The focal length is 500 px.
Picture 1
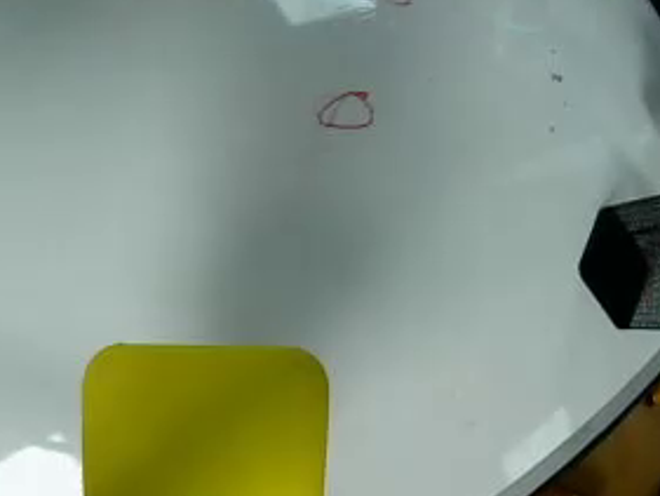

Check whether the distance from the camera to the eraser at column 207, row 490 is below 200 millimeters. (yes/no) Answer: yes
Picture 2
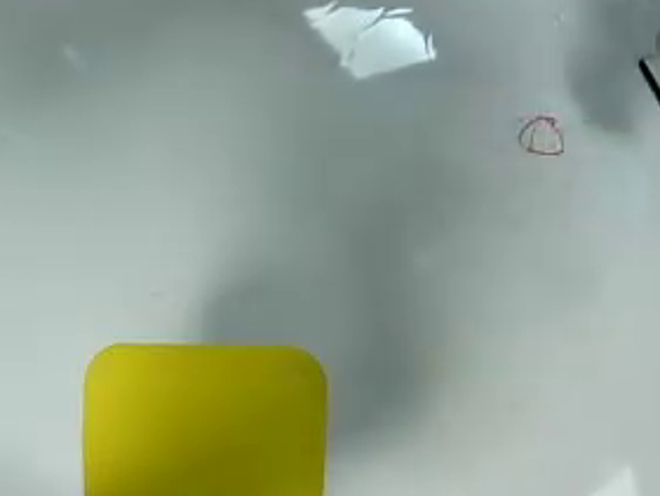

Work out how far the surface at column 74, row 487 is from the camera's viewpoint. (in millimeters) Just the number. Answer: 157
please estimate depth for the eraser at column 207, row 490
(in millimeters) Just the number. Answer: 78
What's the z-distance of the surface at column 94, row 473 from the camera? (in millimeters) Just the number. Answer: 75
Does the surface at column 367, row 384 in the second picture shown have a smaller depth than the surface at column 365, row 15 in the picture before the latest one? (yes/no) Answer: yes
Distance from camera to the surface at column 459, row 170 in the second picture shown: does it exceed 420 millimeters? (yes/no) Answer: no
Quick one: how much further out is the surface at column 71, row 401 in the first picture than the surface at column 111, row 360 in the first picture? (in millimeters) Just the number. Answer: 133
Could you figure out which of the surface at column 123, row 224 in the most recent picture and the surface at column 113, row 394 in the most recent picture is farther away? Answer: surface at column 123, row 224 in the most recent picture
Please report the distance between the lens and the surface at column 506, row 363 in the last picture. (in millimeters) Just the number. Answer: 216
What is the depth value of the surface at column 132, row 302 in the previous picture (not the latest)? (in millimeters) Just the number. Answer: 232
